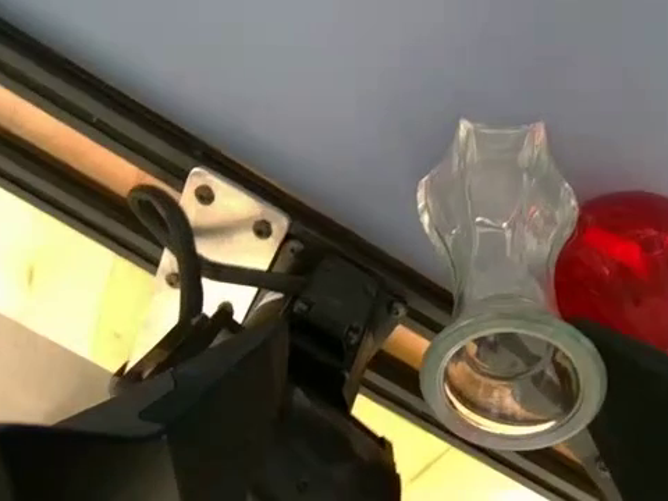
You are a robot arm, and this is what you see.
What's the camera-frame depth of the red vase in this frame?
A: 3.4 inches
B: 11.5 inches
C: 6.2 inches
C: 6.2 inches
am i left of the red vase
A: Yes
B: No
A: Yes
